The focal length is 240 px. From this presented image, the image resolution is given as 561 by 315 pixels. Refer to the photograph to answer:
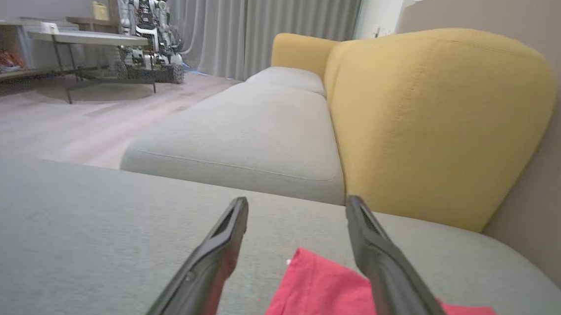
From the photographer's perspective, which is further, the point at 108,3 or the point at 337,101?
the point at 108,3

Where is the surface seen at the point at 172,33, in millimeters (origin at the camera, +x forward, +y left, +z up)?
(2964, 1227, 1398)

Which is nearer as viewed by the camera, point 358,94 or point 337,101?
point 358,94

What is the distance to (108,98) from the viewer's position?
6.758 ft

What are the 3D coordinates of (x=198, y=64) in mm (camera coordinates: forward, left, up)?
(3756, 1188, 1340)

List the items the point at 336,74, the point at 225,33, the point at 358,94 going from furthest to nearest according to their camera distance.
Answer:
the point at 225,33
the point at 336,74
the point at 358,94

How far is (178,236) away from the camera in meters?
0.28

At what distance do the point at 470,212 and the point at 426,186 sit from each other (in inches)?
4.81

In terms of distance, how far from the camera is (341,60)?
4.718ft

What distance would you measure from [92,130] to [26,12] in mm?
1757

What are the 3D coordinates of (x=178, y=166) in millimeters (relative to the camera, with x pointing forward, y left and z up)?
(575, 235, -23)

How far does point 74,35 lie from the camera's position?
69.75 inches

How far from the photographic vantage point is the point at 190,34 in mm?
3619

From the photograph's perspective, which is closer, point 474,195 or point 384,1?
point 474,195

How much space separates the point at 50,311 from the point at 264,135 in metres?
0.54

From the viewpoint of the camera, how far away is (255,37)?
137.84 inches

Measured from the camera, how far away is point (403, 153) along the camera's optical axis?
18.11 inches

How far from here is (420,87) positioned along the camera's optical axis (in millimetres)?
423

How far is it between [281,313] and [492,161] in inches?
19.02

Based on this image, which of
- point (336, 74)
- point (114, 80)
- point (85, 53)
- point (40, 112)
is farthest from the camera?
point (85, 53)

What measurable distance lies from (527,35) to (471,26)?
0.27 meters

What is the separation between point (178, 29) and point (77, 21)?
1.39 metres

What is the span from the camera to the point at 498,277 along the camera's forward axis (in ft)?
0.96
